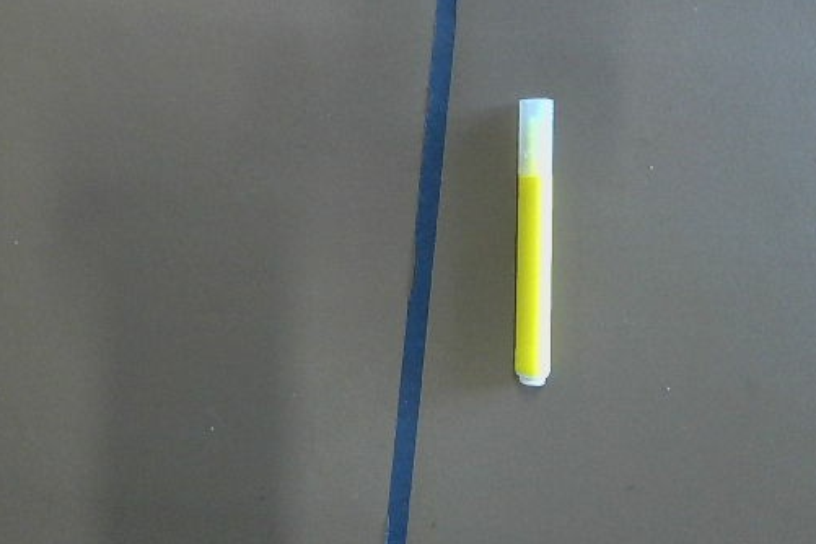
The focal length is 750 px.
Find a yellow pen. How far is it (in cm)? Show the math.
Location: (533, 111)
Opposite edges: (531, 385), (536, 100)
Span in the image = sqrt((536 - 531)^2 + (385 - 100)^2) = 285 px
True span ≈ 13.2 cm
Depth = focal length * true span / span in the image = 750 * 13.2 / 285 = 34.7 cm
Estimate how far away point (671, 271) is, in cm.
35.6
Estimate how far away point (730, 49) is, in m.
0.352
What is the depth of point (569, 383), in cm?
35.8
